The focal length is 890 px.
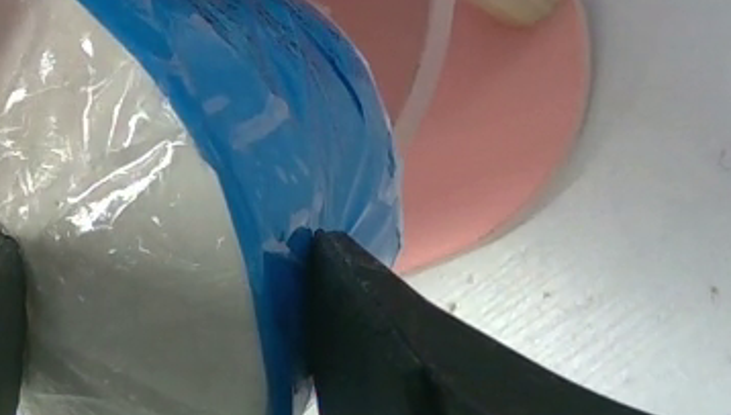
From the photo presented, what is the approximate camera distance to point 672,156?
390 mm

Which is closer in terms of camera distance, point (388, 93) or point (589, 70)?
point (388, 93)

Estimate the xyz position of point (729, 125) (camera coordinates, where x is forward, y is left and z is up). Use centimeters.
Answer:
(38.2, -14.0, 3.3)

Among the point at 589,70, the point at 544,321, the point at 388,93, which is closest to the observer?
the point at 388,93

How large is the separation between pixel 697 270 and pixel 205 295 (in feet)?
0.997

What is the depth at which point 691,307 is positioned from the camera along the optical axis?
1.276 ft

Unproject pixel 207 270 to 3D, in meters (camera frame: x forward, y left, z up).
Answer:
(0.123, 0.022, -0.009)

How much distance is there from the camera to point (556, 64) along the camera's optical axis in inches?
14.91

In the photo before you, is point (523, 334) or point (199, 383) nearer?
point (199, 383)

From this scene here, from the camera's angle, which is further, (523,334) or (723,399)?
(523,334)

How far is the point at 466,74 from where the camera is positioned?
394mm

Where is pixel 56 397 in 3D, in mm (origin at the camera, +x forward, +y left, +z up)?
(133, 48, -30)

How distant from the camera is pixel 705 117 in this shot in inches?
15.16

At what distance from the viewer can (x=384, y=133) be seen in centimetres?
18.2

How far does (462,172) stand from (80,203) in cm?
28.2

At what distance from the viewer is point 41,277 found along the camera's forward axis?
130mm

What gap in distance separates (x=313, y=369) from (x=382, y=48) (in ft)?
0.382

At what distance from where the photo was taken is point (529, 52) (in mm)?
383

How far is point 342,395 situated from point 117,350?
1.43 inches

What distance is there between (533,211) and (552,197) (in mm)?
10

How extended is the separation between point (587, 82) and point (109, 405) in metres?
0.289

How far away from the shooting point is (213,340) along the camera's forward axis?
4.94 inches

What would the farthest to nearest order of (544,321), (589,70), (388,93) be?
(544,321), (589,70), (388,93)
